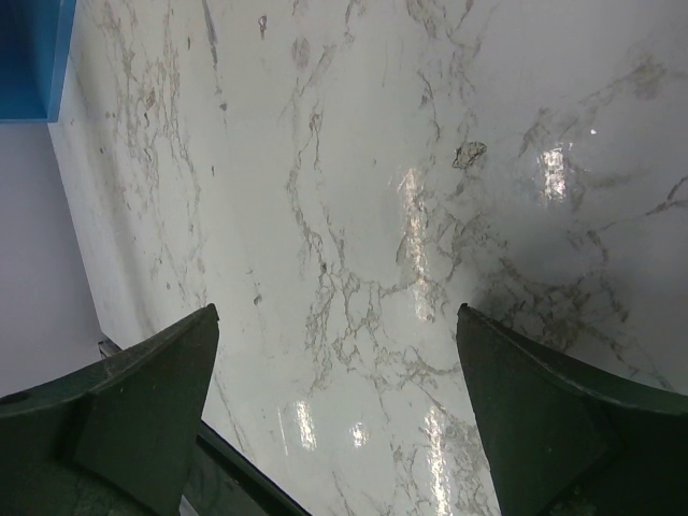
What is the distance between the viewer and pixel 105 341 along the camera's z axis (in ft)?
2.421

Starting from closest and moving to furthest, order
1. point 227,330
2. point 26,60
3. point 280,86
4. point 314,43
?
1. point 314,43
2. point 280,86
3. point 227,330
4. point 26,60

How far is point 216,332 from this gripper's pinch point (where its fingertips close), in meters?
0.043

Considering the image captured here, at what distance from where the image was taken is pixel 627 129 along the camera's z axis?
0.338 ft

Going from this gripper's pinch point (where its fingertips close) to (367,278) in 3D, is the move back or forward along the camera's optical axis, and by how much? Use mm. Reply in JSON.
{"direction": "forward", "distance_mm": 39}

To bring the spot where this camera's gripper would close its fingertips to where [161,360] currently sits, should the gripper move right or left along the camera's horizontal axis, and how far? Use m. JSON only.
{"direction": "left", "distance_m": 0.042}

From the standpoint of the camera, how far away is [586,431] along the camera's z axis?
0.231ft

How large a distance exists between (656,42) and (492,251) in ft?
0.221

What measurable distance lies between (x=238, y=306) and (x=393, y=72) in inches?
7.77

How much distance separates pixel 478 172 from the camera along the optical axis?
0.136 metres

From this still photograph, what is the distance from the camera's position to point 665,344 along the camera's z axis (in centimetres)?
10.8

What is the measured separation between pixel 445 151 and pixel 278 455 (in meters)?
0.253

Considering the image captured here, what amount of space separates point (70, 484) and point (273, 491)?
0.998 feet

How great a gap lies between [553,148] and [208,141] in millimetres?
215

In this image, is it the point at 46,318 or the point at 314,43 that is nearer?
the point at 314,43

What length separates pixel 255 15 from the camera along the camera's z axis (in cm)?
20.3

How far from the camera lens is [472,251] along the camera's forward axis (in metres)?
0.144

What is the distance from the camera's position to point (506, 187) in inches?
5.11

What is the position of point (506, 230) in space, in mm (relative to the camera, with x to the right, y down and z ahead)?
(52, -9, 133)

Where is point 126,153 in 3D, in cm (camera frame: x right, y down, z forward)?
(-20.7, -10.2, 40.0)

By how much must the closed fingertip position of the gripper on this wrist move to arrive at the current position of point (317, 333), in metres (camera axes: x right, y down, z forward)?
(-0.011, 0.020, 0.078)

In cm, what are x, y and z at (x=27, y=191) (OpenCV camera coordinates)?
(-51.2, -10.9, 67.7)

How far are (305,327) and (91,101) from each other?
1.269 ft

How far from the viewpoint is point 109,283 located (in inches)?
23.59

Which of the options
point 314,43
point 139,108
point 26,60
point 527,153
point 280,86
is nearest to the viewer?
point 527,153

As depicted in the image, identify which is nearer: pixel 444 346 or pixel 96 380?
pixel 96 380

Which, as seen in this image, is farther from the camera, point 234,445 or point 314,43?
point 234,445
